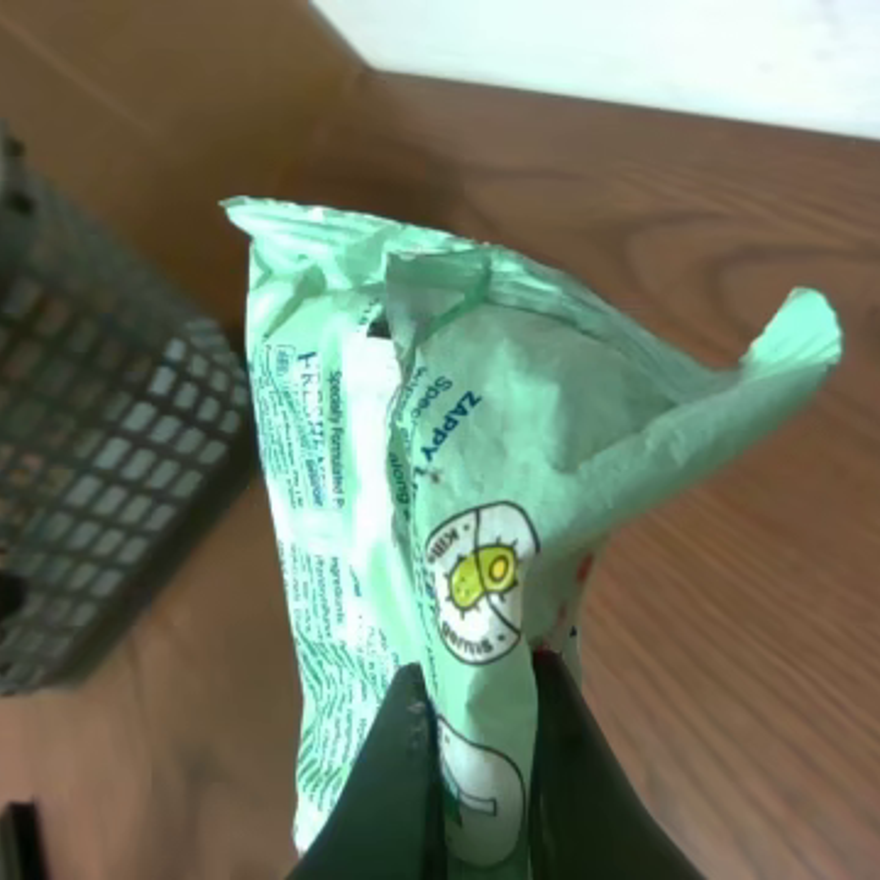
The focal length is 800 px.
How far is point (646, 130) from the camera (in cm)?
56.7
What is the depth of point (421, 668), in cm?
8.9
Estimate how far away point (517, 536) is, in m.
0.08
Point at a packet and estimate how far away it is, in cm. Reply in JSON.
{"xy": [482, 416], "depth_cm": 8.3}
